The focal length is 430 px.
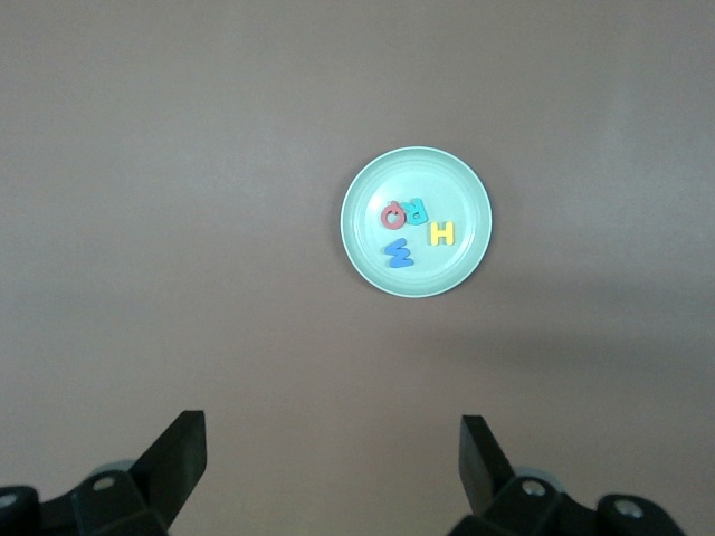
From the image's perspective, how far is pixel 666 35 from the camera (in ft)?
1.81

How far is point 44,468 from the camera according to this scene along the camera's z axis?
2.255 ft

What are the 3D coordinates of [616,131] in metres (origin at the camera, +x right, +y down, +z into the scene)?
(0.338, -0.188, 0.568)

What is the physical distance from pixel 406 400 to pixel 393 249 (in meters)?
0.22

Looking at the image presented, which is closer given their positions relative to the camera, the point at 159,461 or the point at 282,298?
the point at 159,461

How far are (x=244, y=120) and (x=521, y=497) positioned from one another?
60.0 cm

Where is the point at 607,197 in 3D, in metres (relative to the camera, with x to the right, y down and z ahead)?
(0.332, -0.102, 0.579)

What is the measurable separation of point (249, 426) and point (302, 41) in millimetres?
558

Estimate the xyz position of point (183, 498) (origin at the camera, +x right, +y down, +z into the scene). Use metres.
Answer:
(-0.055, 0.071, 0.134)

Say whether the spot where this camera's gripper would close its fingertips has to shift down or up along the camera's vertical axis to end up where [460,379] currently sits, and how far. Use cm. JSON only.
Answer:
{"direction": "down", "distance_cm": 9.1}

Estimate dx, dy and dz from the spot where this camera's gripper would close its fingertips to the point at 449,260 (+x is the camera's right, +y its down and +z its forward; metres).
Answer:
(0.132, -0.079, 0.431)

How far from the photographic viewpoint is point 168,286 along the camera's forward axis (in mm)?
637

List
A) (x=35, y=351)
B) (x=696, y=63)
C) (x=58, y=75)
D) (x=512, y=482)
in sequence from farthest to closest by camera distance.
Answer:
(x=35, y=351), (x=58, y=75), (x=696, y=63), (x=512, y=482)

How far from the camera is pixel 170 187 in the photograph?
61.9 cm

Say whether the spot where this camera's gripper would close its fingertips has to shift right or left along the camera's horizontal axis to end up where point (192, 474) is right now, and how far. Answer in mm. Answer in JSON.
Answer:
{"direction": "left", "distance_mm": 44}

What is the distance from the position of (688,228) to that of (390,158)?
16.22 inches

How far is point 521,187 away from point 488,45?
19.1cm

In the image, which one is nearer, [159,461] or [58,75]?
[159,461]

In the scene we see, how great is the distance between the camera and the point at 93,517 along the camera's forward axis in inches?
3.59

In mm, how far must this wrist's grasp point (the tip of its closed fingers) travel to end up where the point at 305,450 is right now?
536

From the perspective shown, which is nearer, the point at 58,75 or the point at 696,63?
the point at 696,63

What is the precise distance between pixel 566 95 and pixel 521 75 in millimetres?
66

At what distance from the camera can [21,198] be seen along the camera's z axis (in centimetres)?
63.6

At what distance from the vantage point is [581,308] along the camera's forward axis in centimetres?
59.9

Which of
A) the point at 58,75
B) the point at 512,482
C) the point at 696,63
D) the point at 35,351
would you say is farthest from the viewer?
the point at 35,351

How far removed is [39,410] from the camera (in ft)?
2.22

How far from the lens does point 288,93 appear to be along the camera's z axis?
592mm
